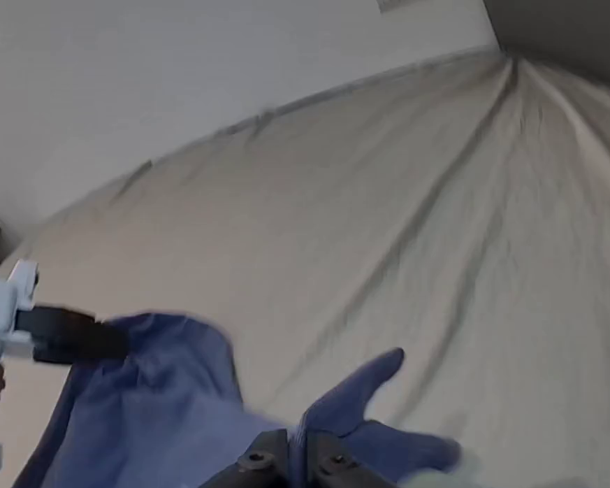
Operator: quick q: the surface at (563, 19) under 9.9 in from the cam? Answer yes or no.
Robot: No.
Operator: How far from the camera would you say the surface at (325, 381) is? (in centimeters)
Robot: 33.8 cm.
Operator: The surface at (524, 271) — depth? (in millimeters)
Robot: 345 mm.
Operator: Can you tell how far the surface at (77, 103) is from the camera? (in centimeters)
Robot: 127.4 cm.
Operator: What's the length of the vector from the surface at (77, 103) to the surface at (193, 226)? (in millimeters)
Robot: 958 mm.
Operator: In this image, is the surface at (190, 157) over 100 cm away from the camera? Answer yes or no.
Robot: Yes.
